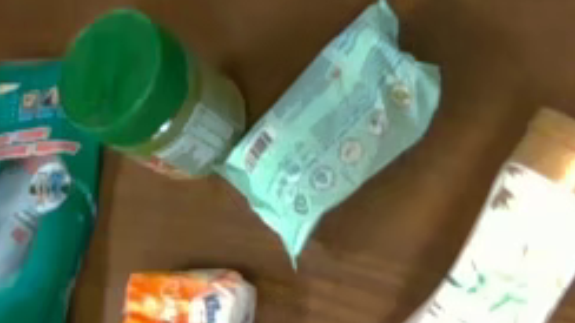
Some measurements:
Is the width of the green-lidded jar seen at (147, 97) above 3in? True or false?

false

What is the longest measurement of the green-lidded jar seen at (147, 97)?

3.9in

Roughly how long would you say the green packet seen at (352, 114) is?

4.4in

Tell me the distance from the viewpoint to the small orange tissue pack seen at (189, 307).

15.8in

